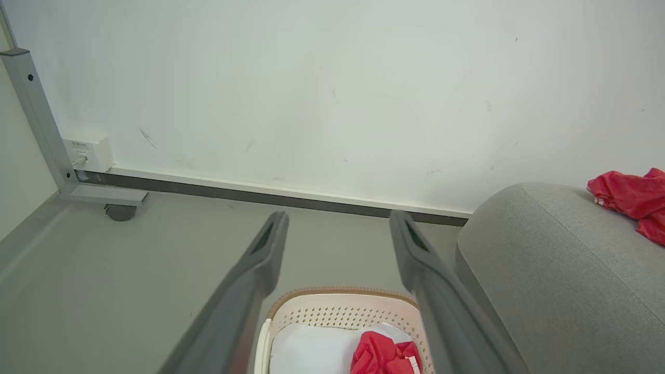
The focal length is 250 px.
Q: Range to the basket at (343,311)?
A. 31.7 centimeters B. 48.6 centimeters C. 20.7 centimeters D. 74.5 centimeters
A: B. 48.6 centimeters
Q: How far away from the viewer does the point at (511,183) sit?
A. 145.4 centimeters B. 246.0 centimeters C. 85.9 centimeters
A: C. 85.9 centimeters
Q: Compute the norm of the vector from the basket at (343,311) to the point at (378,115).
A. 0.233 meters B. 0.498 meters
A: B. 0.498 meters
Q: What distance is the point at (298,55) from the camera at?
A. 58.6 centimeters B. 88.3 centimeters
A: A. 58.6 centimeters
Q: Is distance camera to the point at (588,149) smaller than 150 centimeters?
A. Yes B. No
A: A. Yes
